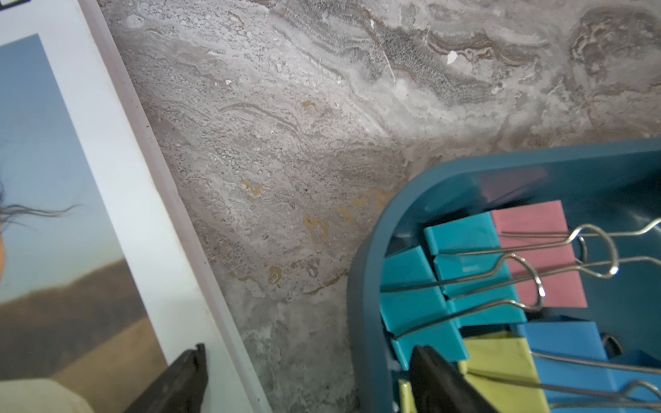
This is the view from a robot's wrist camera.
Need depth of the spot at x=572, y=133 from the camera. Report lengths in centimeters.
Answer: Close to 20.1 centimeters.
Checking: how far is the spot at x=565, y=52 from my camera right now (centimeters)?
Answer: About 21.6 centimeters from the camera.
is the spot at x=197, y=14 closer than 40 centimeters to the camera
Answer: yes
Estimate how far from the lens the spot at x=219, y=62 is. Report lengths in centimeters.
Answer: About 15.7 centimeters.
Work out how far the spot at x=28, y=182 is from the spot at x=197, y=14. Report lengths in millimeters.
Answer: Just about 130 millimeters.
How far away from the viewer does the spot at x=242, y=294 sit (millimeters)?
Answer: About 135 millimeters from the camera.
